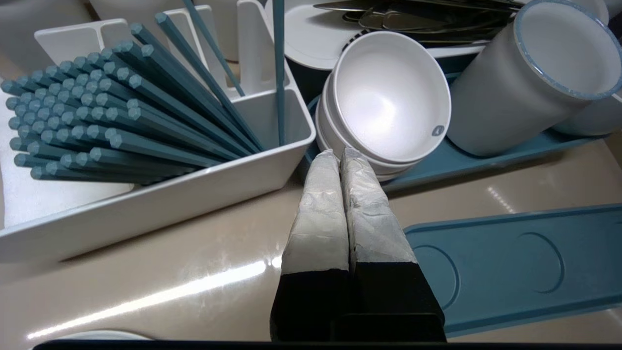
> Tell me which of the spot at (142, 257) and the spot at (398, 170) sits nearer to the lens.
spot at (398, 170)
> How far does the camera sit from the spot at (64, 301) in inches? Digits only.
12.2
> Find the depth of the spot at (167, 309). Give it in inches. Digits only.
12.7
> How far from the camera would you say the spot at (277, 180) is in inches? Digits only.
13.2
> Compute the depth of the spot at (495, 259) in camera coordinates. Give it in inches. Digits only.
14.8
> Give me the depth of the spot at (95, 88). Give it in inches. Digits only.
6.6
